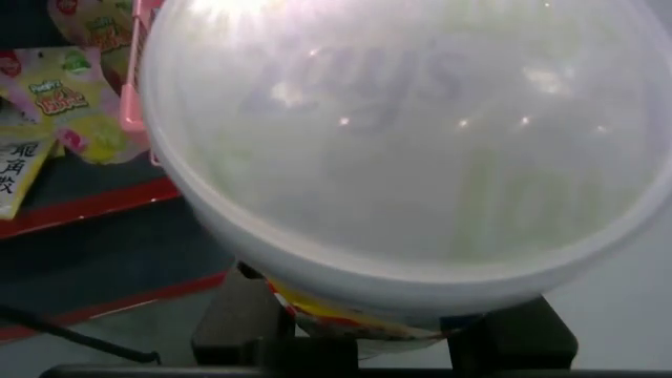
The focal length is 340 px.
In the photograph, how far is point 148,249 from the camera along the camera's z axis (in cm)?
97.0

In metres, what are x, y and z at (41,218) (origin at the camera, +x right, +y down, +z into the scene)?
(-0.514, 0.049, 0.606)

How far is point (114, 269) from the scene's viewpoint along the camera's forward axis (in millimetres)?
948

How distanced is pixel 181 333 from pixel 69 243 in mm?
410

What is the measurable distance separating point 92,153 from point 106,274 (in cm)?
48.8

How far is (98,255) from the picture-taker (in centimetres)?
96.5

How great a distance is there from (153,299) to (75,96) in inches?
23.87

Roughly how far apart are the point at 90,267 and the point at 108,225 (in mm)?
121

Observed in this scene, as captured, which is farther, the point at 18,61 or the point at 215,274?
the point at 215,274

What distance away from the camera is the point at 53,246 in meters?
0.977

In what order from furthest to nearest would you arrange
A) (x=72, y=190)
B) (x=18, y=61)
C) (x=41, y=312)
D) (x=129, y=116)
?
(x=41, y=312) > (x=72, y=190) > (x=18, y=61) > (x=129, y=116)

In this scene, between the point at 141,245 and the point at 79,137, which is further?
the point at 141,245

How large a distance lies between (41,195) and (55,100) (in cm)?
18.7

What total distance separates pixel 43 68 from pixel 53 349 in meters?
0.809

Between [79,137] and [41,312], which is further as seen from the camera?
[41,312]

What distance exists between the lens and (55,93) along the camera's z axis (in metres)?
0.525

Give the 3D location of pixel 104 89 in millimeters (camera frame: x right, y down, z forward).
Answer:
(-350, -154, 524)

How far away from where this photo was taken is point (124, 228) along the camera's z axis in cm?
99.6

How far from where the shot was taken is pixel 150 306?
0.987 meters

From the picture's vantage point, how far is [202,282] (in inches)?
37.27

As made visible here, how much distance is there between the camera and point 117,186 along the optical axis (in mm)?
616

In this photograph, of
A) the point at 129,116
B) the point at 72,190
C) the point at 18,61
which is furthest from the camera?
the point at 72,190

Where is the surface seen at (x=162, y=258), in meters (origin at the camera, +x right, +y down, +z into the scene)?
(-0.478, 0.188, 0.958)
